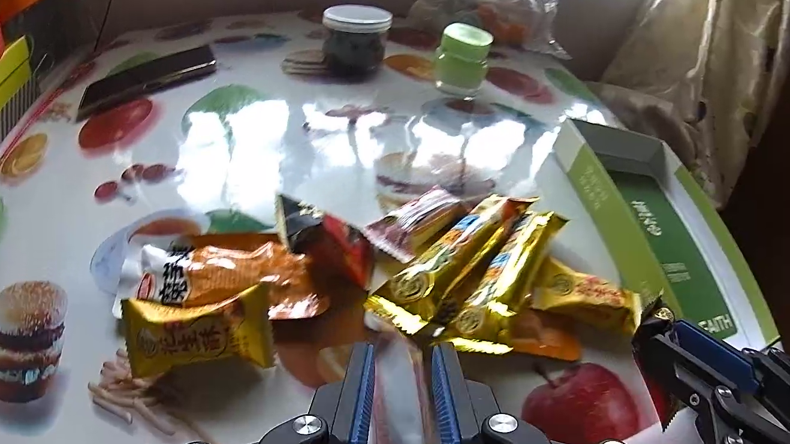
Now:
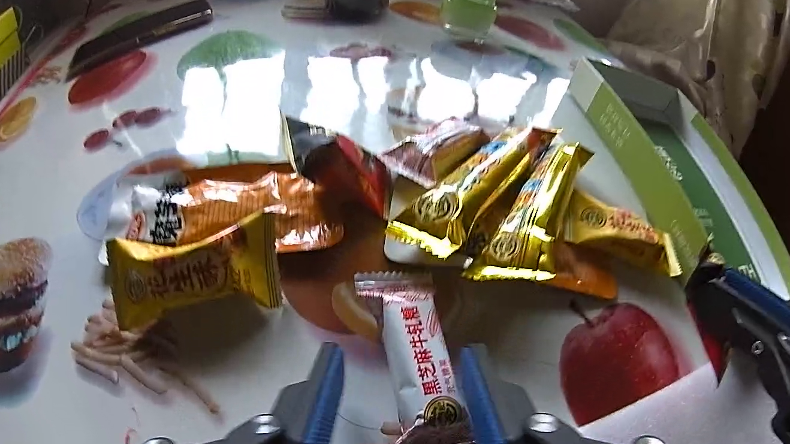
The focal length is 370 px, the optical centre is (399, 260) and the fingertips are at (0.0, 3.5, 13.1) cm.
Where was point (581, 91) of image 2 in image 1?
[564, 152]
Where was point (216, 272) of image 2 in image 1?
[218, 338]
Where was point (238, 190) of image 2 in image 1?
[238, 259]
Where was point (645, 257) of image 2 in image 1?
[611, 320]
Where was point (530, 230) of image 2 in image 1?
[492, 306]
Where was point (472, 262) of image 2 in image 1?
[442, 331]
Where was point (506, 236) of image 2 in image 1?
[472, 311]
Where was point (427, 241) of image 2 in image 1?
[400, 317]
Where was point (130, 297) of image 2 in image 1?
[143, 352]
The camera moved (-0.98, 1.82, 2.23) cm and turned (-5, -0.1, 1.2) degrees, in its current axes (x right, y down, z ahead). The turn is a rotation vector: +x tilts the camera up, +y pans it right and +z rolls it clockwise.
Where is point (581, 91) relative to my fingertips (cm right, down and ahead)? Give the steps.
In image 1: (564, 152)
Lens distortion: too large to triangulate
Depth ≈ 26.1 cm
Right of the camera ≈ 15.3 cm
Down from the camera ≈ -14.2 cm
From the fingertips = (right, down, depth) - fingertips = (15.3, -14.2, 26.1) - (0.0, 3.5, 13.1) = (15.3, -17.7, 13.0) cm
Between the fingers? no
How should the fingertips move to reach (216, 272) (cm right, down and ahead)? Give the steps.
In image 1: (218, 338)
Lens distortion: too large to triangulate
Depth ≈ 12.6 cm
Right of the camera ≈ -6.9 cm
Down from the camera ≈ 0.5 cm
From the fingertips = (right, down, depth) - fingertips = (-6.9, 0.5, 12.6) - (0.0, 3.5, 13.1) = (-6.9, -3.0, -0.5) cm
Between the fingers? no
